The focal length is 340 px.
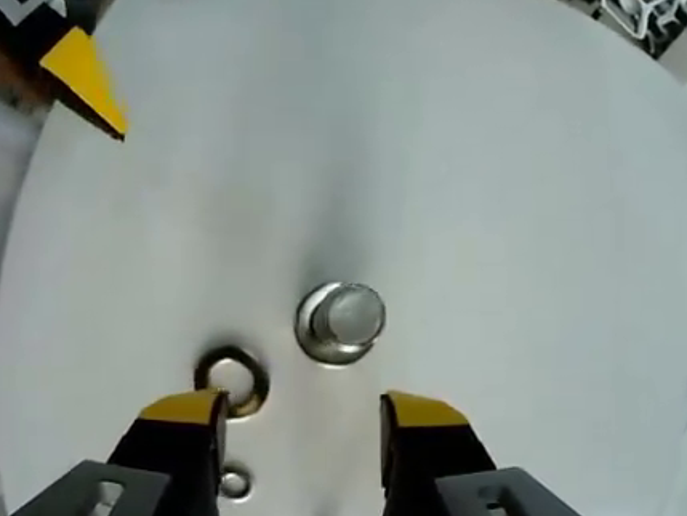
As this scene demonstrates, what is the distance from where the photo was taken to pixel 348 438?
5.64 inches

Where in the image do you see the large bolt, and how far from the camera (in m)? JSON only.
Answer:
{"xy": [340, 321], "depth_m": 0.091}

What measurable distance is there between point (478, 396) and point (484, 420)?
0.015 m

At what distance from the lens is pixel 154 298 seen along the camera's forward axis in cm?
14.8

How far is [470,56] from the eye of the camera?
0.690 feet

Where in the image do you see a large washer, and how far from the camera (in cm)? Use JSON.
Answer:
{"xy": [231, 375], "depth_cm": 14.4}

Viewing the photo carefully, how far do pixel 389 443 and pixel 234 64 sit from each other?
0.219m

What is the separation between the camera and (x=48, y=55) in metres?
0.071

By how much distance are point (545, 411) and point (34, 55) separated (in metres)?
0.293

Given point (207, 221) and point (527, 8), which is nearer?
point (207, 221)

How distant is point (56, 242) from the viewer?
14.7 centimetres

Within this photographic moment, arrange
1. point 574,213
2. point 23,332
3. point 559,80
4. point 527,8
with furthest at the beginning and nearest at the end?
point 527,8 > point 559,80 > point 574,213 > point 23,332

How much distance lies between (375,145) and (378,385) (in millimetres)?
125

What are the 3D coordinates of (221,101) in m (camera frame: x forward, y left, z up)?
(0.178, 0.070, 0.094)

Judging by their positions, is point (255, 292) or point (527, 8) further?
point (527, 8)

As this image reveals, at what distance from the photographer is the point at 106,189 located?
0.158 m

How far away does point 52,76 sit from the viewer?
74 mm

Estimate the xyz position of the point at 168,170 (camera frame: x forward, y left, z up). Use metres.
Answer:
(0.165, 0.095, 0.048)

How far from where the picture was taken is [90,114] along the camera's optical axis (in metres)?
0.090
